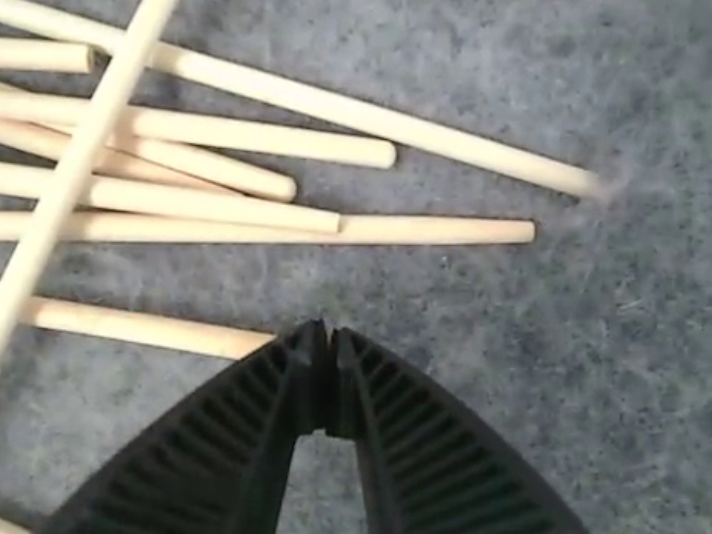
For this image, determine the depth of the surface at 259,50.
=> 0.144 m from the camera.
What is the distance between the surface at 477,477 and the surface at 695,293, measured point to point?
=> Estimated: 0.076 m.
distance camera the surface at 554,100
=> It's 0.145 m away.
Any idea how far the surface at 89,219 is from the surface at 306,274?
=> approx 0.043 m
